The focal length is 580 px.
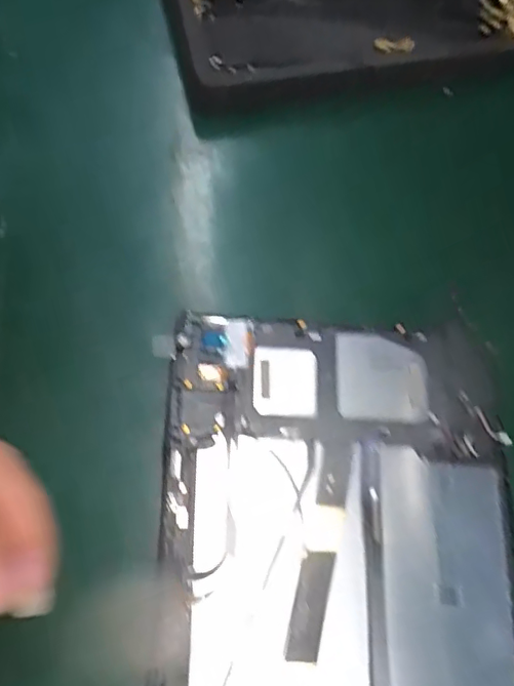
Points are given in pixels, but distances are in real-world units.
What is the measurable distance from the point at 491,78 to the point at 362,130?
8.0 centimetres

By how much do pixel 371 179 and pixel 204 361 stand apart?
0.232m

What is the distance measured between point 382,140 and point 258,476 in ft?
0.864

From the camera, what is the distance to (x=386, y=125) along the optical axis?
408 millimetres

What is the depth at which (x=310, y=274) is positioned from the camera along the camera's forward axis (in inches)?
18.93

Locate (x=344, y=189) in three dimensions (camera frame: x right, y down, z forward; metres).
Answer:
(0.060, -0.107, 0.439)

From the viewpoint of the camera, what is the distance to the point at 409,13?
0.387m

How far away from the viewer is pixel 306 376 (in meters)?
0.275

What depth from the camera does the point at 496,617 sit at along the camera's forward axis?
9.58 inches

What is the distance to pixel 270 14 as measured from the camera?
14.95 inches

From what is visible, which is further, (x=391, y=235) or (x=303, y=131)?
(x=391, y=235)

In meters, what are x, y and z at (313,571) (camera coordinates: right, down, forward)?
(0.024, 0.097, 0.240)

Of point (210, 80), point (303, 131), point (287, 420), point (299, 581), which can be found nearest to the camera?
point (299, 581)

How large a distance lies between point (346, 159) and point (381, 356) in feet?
0.617

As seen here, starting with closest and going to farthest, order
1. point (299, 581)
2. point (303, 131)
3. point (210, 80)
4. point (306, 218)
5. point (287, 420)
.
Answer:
1. point (299, 581)
2. point (287, 420)
3. point (210, 80)
4. point (303, 131)
5. point (306, 218)

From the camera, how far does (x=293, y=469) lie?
257 mm

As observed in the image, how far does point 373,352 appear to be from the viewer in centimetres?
28.4

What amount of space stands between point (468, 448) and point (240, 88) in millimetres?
233

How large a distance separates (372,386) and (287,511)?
7.2 cm

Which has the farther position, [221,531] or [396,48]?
[396,48]

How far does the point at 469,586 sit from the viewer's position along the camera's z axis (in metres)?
0.246

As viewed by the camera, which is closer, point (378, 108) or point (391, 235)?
point (378, 108)

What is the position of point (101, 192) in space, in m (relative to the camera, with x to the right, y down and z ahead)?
(-0.095, -0.090, 0.355)
